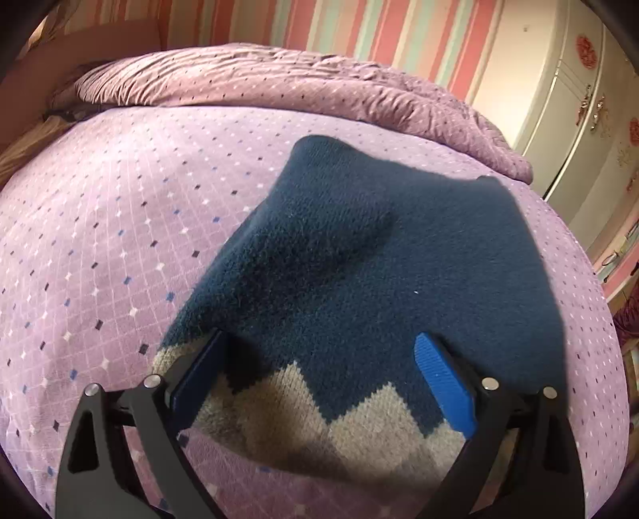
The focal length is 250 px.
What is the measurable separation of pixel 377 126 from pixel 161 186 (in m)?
0.551

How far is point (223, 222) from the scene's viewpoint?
9.35 inches

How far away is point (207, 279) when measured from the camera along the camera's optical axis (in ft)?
0.361

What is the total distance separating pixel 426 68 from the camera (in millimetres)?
1048

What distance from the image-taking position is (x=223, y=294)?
108mm

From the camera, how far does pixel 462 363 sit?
0.262 feet

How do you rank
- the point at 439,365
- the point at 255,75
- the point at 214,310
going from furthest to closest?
the point at 255,75, the point at 214,310, the point at 439,365

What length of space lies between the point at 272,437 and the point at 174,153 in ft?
1.337

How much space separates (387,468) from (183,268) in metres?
0.206

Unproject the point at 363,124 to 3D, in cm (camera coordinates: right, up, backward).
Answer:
(11.3, 35.7, -56.0)

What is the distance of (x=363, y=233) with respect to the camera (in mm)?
140

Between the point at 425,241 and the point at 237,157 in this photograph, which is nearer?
the point at 425,241

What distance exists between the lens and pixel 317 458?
8.2 cm

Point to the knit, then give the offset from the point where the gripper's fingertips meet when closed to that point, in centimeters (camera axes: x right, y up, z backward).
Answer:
(359, 260), offset (2.1, 3.8, -0.4)

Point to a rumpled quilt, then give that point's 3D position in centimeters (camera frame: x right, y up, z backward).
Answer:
(279, 83), at (-10.4, 46.1, -50.5)

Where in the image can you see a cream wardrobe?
(559,100)

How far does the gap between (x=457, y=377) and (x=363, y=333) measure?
0.166 feet

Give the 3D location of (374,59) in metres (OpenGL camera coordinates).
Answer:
(0.329, 1.219, -1.075)

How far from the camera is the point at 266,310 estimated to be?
113 millimetres

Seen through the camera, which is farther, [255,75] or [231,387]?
[255,75]
